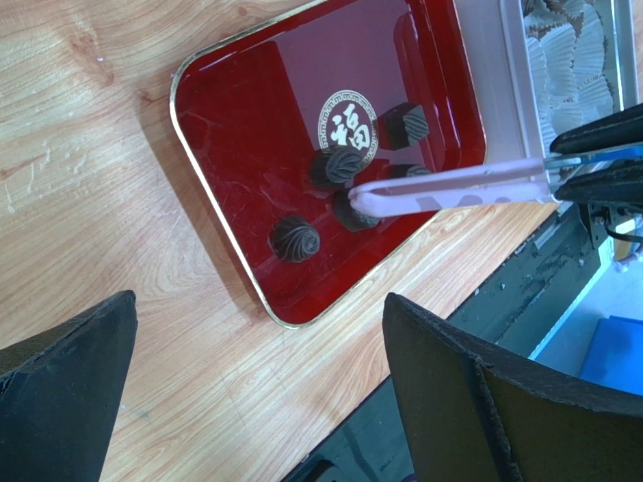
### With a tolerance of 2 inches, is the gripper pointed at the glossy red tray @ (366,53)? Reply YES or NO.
NO

